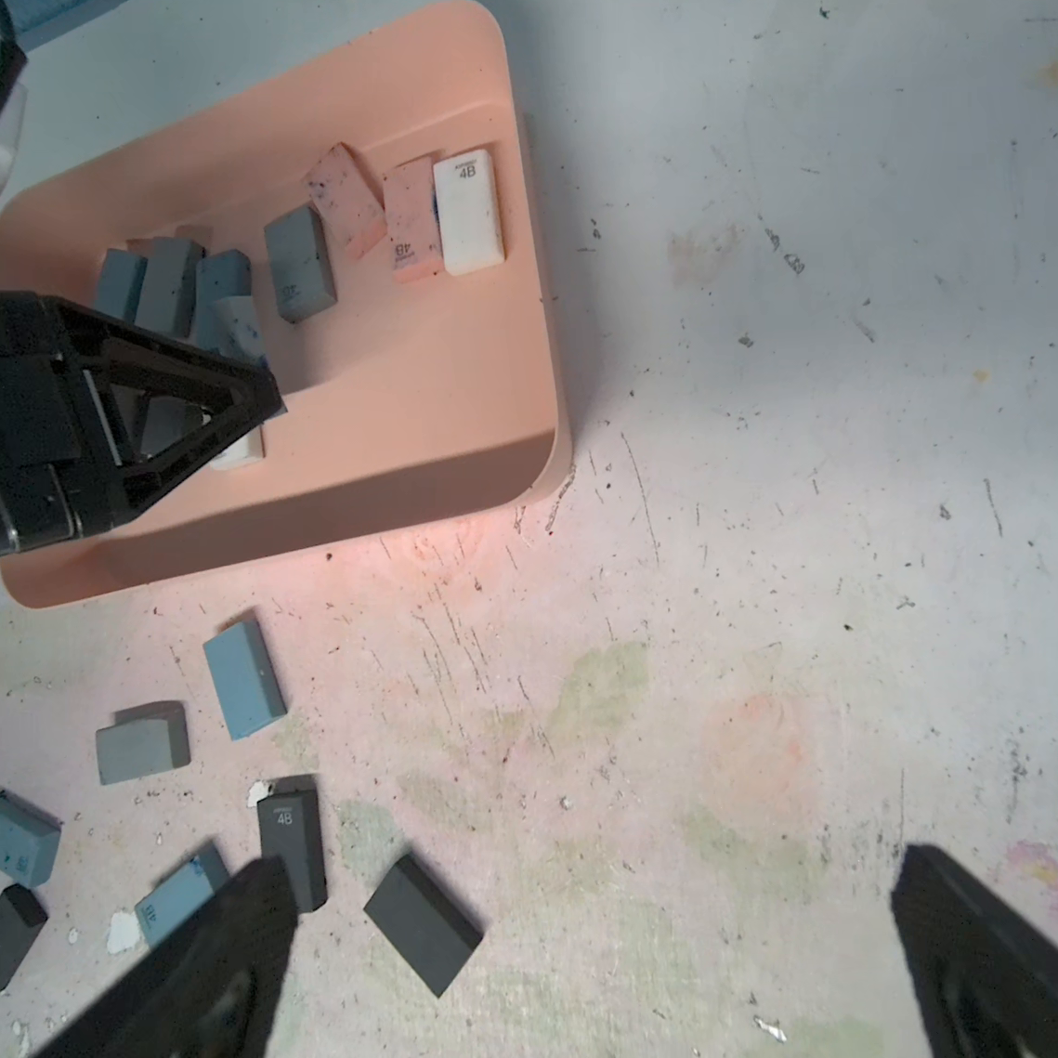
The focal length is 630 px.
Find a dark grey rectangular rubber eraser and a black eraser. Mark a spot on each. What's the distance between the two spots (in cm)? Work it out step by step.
Dark grey rectangular rubber eraser: pixel (424, 924), depth ≈ 25.0 cm
Black eraser: pixel (288, 808), depth ≈ 27.1 cm
Gap in the image plane ≈ 7.3 cm
Depth gap = 27.1 - 25.0 = 2.1 cm
Total distance = sqrt(gap in the image plane^2 + depth gap^2) = sqrt(7.3^2 + 2.1^2) = 7.6 cm
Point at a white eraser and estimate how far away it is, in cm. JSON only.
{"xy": [468, 173], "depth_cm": 27.1}
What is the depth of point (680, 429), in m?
0.25
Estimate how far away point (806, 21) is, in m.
0.25
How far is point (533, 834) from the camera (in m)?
0.25
